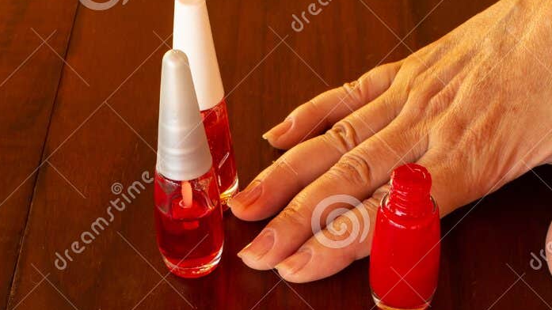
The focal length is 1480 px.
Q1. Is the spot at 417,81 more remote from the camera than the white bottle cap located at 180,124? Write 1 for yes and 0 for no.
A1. 1

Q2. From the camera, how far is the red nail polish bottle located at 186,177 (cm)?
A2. approx. 46.7 cm

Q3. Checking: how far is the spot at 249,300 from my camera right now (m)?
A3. approx. 0.490 m

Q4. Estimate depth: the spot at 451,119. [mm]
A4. approx. 524 mm

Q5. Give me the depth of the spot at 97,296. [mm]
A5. approx. 492 mm

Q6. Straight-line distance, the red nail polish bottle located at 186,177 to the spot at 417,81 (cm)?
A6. approx. 11.7 cm

